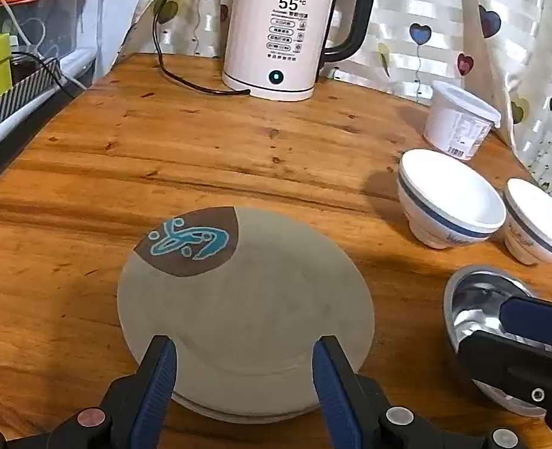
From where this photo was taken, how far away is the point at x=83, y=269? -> The depth is 233mm.
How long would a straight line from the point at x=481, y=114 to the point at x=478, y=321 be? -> Roughly 321mm.
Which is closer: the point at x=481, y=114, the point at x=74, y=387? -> The point at x=74, y=387 is the nearer one.
